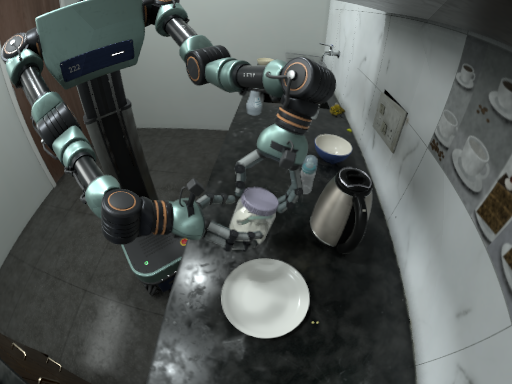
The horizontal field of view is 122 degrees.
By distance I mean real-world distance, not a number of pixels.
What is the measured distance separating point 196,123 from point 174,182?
0.912m

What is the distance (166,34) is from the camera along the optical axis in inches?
23.60

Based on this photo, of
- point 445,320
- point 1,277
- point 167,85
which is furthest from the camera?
point 167,85

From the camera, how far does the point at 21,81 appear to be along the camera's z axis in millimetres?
362

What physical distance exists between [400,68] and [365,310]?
720 millimetres

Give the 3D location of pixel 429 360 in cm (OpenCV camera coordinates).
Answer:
(37.6, 36.5, 33.0)

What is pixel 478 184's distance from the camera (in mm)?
308

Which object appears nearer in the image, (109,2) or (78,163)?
(78,163)

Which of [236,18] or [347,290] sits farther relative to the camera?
[236,18]

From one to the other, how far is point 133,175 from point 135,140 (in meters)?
0.178

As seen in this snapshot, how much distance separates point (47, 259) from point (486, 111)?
233.7 centimetres

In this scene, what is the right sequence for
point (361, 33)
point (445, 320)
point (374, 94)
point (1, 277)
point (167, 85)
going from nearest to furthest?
point (445, 320) < point (374, 94) < point (361, 33) < point (1, 277) < point (167, 85)

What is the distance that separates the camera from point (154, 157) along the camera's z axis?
2184 millimetres

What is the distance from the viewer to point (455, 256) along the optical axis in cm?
35.1

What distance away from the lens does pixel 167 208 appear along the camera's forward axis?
378 millimetres

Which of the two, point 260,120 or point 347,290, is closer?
point 347,290

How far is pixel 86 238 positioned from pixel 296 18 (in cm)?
246.8

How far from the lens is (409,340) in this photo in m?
0.417

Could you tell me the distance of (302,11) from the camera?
5.326ft

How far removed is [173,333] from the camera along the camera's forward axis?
1.451 feet

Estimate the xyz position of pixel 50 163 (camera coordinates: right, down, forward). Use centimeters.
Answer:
(-204.9, -28.4, 176.2)

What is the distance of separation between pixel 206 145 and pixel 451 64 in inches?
86.55

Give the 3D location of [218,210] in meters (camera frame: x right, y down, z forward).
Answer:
(-0.112, 0.055, 0.709)
